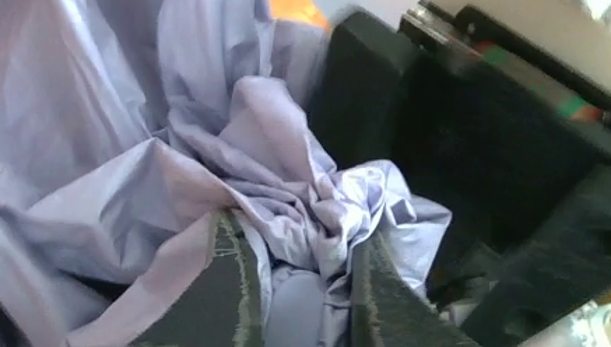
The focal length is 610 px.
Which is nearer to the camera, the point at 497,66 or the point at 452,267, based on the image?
the point at 497,66

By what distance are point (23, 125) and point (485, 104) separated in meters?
0.142

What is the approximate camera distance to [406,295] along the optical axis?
97 mm

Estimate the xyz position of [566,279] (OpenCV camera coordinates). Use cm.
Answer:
(6.3, 2.6, 14.5)

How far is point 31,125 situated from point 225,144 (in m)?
0.071

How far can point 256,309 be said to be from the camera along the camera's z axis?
0.091 m

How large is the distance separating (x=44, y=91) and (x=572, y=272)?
160 mm

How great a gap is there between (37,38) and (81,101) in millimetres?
24

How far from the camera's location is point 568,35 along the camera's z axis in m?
0.136

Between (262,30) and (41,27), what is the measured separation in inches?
2.67

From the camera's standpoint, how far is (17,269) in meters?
0.171

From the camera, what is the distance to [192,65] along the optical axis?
0.564 feet

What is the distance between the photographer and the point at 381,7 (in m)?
0.747

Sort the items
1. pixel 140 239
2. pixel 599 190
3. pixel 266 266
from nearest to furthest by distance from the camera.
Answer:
pixel 266 266 < pixel 599 190 < pixel 140 239

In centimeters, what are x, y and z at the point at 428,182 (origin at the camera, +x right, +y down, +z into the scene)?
(3.8, 0.3, 18.4)

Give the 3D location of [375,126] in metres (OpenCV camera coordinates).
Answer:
(0.018, -0.012, 0.159)

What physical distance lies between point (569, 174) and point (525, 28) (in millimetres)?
37

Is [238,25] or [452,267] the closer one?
[238,25]

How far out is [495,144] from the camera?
0.514 feet

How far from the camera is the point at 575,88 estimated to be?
5.70 inches

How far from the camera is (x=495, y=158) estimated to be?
0.525 feet

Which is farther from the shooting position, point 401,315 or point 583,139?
point 583,139

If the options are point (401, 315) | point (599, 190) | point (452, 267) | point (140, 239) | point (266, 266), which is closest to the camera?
point (401, 315)
